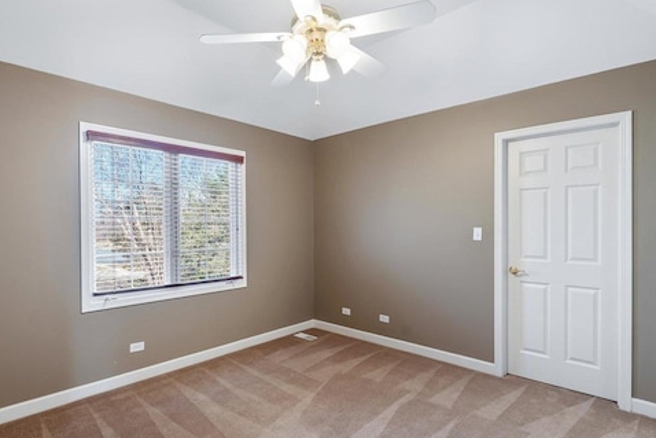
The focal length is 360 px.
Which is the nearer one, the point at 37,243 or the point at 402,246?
the point at 37,243

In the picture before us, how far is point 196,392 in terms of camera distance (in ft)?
9.38

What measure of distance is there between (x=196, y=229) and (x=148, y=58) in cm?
156

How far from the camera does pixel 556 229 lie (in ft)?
10.1

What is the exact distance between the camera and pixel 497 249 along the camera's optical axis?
329cm

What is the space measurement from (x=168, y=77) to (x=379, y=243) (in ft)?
8.76

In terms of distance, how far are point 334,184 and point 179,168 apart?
1.89 metres

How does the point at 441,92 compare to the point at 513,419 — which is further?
the point at 441,92

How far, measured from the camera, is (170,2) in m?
2.46

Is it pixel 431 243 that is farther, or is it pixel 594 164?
pixel 431 243

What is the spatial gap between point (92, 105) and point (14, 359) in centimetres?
199

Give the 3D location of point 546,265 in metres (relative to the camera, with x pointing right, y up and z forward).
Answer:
(1.85, -0.40, 3.13)

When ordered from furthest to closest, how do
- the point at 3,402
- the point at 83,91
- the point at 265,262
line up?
1. the point at 265,262
2. the point at 83,91
3. the point at 3,402

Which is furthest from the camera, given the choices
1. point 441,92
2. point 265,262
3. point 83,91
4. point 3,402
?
point 265,262

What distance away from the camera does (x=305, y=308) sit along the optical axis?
15.2 feet

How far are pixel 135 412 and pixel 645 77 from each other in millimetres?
4372

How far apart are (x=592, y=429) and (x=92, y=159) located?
4137 mm

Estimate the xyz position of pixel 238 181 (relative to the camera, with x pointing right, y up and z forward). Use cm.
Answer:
(-99, 40, 392)

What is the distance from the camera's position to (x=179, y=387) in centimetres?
292

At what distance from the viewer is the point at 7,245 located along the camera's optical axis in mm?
2430

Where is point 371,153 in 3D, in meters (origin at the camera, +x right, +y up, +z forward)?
(0.49, 0.75, 4.19)

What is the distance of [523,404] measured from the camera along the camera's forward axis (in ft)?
9.04

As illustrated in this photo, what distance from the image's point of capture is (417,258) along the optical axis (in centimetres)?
381
